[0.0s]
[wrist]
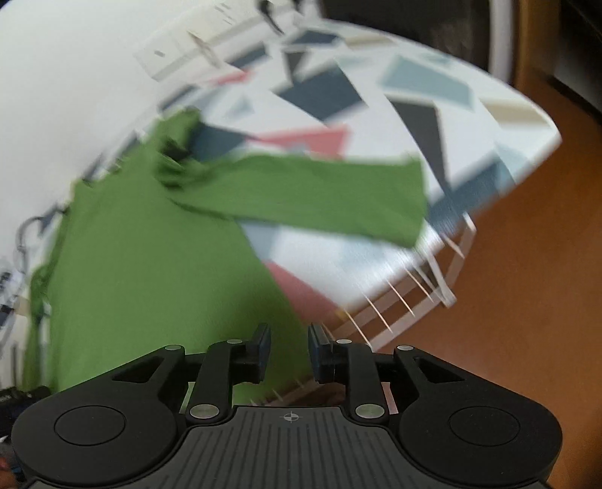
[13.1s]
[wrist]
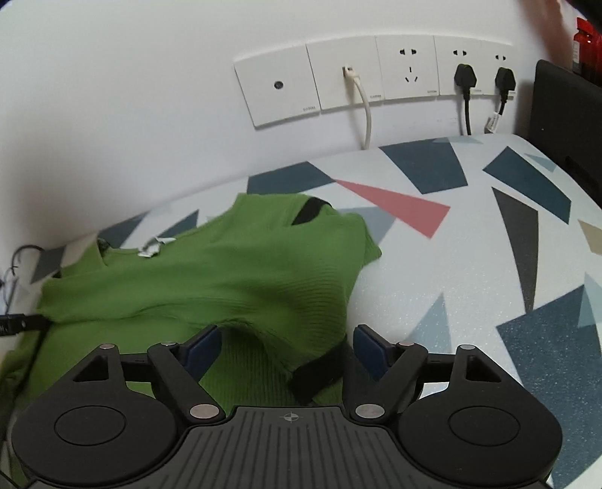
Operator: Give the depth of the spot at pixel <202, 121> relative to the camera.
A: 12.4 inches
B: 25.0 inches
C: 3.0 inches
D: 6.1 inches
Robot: A
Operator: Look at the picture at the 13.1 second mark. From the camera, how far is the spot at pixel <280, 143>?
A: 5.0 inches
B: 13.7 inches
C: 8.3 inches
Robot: B
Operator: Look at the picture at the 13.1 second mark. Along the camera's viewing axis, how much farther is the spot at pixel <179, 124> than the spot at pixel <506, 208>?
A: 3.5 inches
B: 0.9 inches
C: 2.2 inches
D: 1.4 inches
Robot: A
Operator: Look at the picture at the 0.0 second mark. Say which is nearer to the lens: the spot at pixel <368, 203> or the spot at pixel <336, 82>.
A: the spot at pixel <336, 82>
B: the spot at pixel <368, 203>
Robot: B
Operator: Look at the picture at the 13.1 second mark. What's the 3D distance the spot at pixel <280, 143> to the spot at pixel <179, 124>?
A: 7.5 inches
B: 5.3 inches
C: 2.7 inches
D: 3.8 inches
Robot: B
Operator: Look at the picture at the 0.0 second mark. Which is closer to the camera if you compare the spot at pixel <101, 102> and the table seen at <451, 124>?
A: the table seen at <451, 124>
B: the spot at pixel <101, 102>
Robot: A
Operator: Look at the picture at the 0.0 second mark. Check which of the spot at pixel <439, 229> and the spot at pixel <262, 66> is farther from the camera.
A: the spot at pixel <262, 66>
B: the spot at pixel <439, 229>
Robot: A
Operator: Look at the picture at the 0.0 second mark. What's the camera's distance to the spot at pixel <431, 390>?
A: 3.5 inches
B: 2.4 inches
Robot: B
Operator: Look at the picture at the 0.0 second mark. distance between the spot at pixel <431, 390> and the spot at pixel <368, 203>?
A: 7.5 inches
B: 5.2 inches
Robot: A
